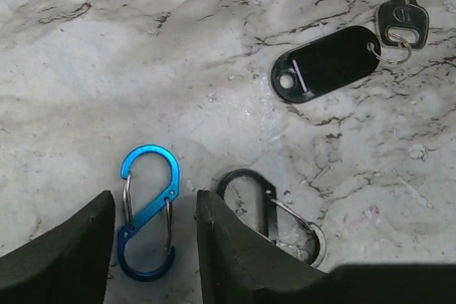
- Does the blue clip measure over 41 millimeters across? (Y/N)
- N
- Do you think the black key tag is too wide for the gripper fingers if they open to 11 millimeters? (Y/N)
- Y
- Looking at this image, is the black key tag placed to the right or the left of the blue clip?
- right
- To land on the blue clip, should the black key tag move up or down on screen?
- down
